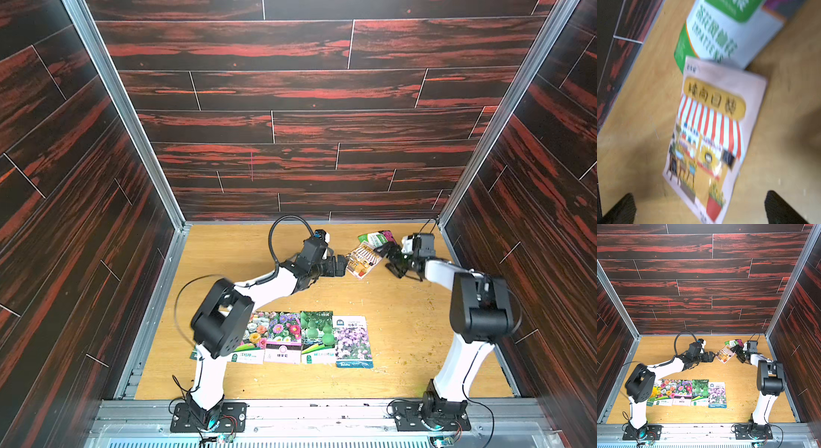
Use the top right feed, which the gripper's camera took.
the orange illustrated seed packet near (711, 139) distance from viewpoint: 165 millimetres
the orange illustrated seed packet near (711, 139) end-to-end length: 178 millimetres
